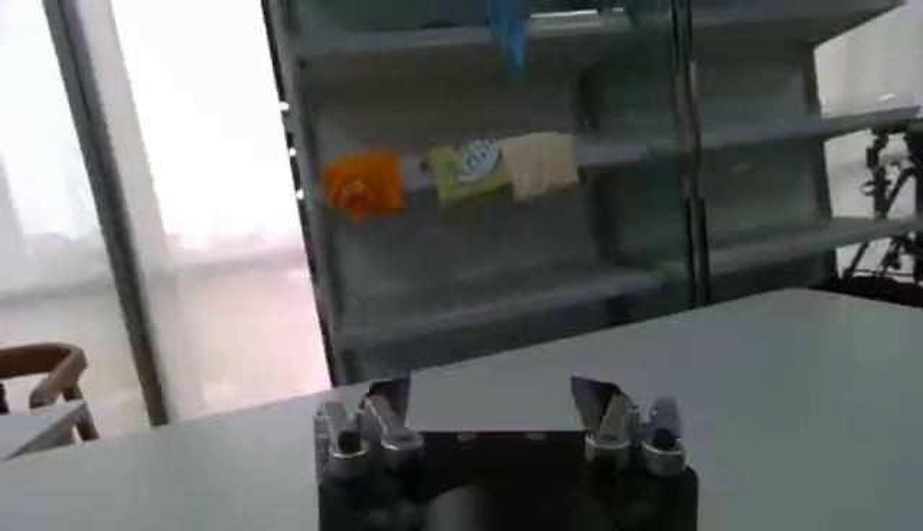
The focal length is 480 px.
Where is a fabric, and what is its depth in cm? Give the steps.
Pixel: (540, 160)
Edges: (534, 133), (546, 192)
Size in the image = √((546 - 534)² + (192 - 133)²) = 60 px
Actual size ≈ 15.6 cm
Distance = focal length × actual size / size in the image = 480 × 15.6 / 60 = 124.8 cm
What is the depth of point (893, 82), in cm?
212.7
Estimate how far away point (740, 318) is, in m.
0.702
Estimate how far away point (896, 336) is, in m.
0.562
